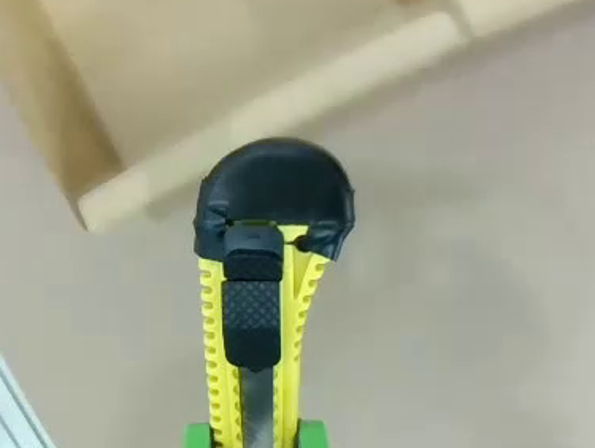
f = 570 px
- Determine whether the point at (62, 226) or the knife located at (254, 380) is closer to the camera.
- the knife located at (254, 380)
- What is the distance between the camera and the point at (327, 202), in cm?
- 12.2 cm
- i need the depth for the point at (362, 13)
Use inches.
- 11.8 in
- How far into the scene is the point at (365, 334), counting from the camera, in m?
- 0.329 m
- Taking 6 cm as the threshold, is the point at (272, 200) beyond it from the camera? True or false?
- true
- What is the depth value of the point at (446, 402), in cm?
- 33.5 cm
